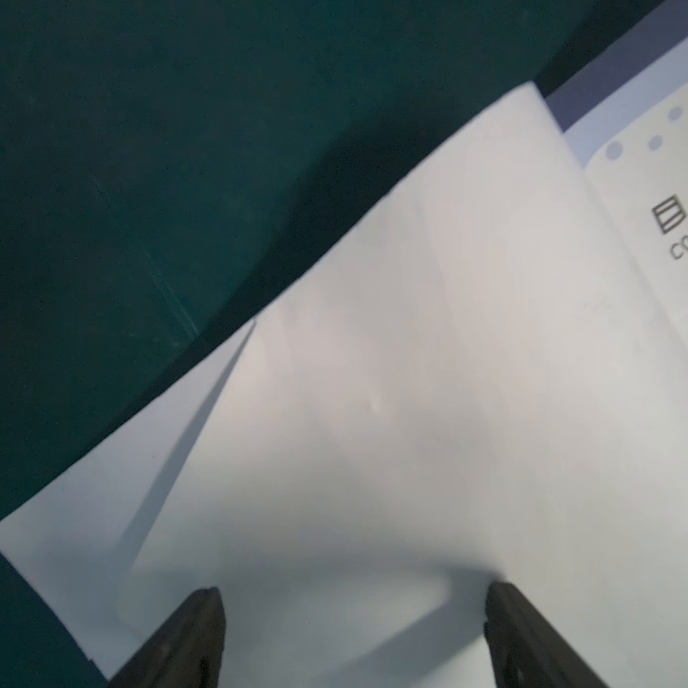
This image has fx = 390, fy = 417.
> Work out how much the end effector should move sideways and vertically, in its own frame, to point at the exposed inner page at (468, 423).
Right by 2.5 centimeters; up by 3.5 centimeters.
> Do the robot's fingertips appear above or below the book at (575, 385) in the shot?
Below.
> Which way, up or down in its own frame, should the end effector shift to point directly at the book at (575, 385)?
Up.
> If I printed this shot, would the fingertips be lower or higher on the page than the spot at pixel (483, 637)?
Higher.
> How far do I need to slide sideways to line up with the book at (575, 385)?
Right by 4.8 centimeters.
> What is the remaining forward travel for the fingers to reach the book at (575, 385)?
Roughly 1.0 centimeters.
